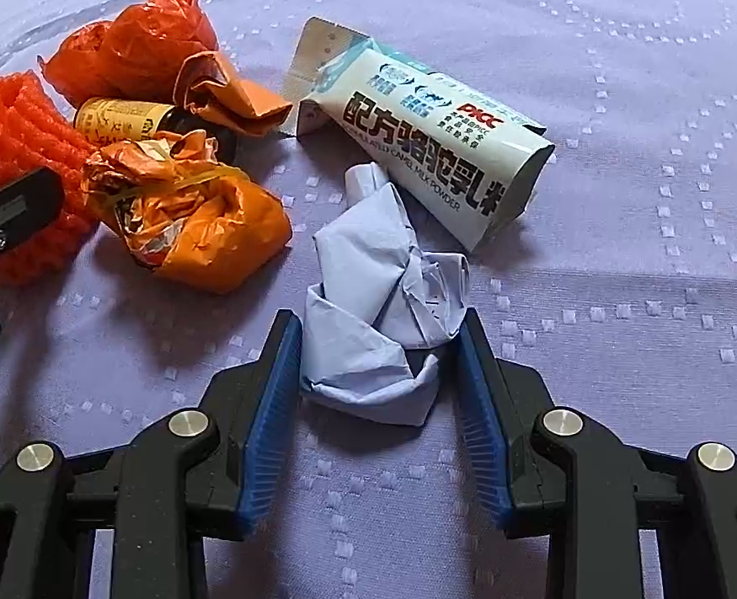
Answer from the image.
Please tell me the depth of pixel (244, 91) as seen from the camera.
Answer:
0.155 metres or so.
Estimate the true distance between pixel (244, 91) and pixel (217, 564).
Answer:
Approximately 0.139 metres.
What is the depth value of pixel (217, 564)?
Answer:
Roughly 0.110 metres from the viewpoint.
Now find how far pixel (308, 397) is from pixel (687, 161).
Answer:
Straight line: 0.136 metres.
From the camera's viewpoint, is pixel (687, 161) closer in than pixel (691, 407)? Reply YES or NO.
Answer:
NO.
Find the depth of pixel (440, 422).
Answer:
That's 0.121 metres.
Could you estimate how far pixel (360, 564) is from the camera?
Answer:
The depth is 0.107 metres.
